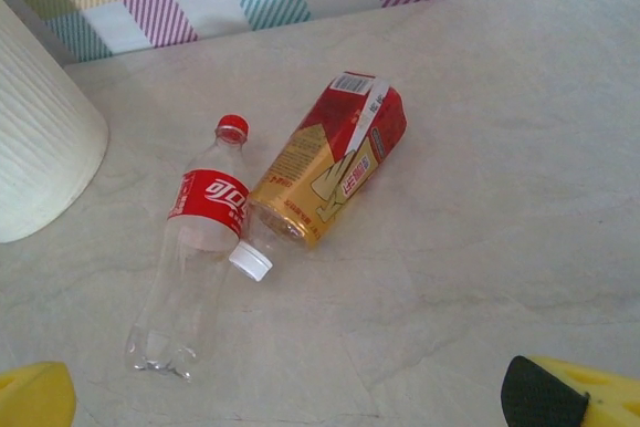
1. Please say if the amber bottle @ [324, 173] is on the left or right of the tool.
Right
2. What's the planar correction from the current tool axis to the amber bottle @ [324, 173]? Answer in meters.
0.029 meters right, 0.038 meters down
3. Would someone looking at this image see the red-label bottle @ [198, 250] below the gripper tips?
No
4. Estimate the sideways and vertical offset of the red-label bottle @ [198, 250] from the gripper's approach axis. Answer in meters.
0.067 meters left, 0.099 meters down
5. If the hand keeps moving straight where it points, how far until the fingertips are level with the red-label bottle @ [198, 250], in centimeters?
22.4 centimeters
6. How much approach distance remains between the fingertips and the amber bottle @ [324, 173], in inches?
9.2 inches
